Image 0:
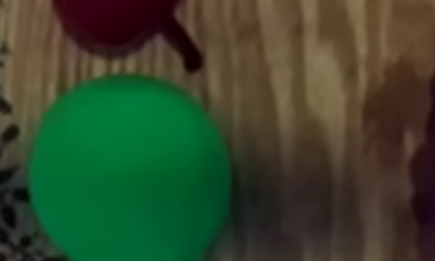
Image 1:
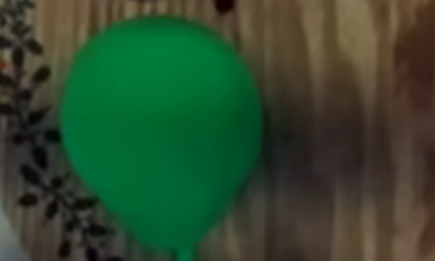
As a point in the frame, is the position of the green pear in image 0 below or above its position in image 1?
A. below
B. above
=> A
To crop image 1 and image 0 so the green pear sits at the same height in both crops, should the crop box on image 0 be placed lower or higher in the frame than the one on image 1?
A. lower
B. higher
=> A
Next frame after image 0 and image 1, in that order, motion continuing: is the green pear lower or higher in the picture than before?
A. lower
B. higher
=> B
